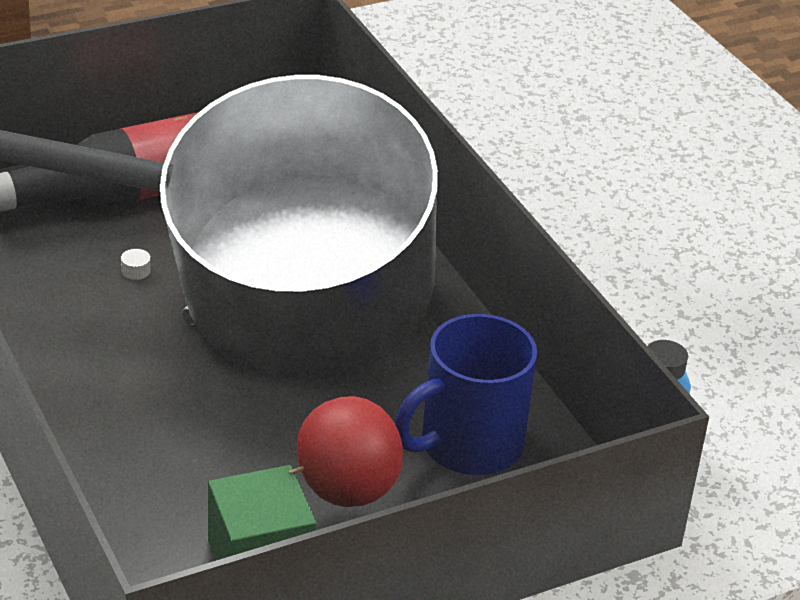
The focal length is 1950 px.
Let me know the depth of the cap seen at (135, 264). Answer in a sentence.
From the look of it, the cap seen at (135, 264) is 5.0ft from the camera.
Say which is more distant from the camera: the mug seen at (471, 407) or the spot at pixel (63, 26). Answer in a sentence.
Measured from the camera, the farther of the mug seen at (471, 407) and the spot at pixel (63, 26) is the spot at pixel (63, 26).
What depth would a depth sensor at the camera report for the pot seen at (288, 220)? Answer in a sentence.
The estimated depth of the pot seen at (288, 220) from the camera is 5.0ft.
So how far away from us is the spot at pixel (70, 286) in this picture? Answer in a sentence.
Measured from the camera, the spot at pixel (70, 286) is 5.0ft away.
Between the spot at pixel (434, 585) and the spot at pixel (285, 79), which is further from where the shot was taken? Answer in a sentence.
Seen from the camera, of the spot at pixel (285, 79) and the spot at pixel (434, 585) the further one is the spot at pixel (285, 79).
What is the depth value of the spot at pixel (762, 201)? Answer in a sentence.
The spot at pixel (762, 201) appears at a camera distance of 5.5ft.
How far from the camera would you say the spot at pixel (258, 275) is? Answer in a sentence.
The distance between the lens and the spot at pixel (258, 275) is 4.9ft.
